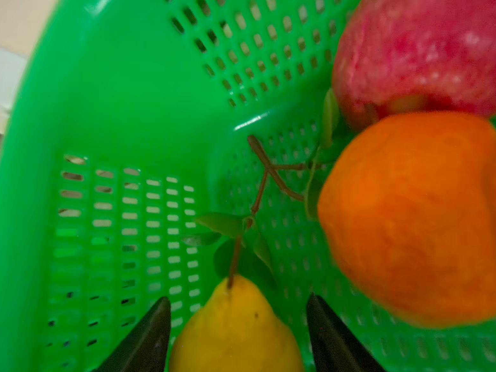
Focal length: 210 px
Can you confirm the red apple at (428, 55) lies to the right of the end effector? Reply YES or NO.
YES
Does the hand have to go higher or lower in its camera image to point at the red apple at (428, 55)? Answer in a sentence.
Seen from the hand camera, aiming at the red apple at (428, 55) calls for a shift up.
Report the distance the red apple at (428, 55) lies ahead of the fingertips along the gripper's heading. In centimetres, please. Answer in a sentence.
Along the gripper's pointing direction, the red apple at (428, 55) lies ahead of the fingertips by 0.5 cm.
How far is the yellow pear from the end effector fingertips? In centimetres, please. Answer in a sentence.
The distance separating the yellow pear from the fingertips is 1.7 cm.
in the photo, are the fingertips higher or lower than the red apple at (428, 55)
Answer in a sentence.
The fingertips are lower in the photo.
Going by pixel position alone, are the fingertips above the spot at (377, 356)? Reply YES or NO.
YES.
